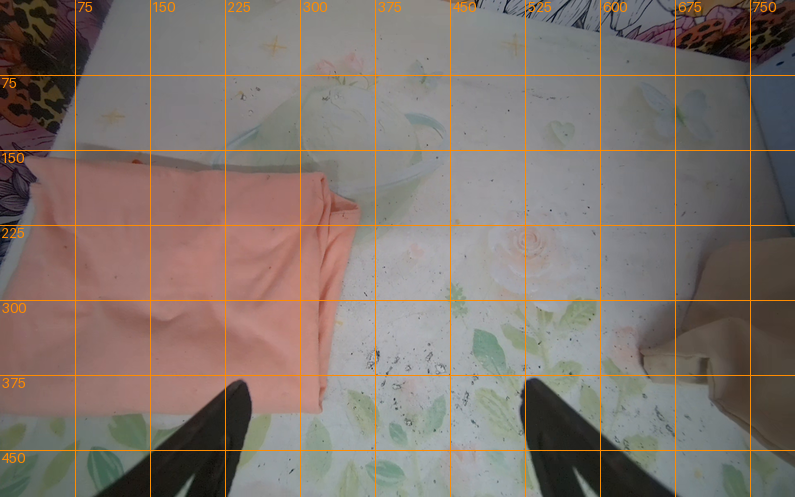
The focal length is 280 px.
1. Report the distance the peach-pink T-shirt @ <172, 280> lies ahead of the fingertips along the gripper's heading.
About 157 millimeters
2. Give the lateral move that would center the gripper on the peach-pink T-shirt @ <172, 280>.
197 millimeters left
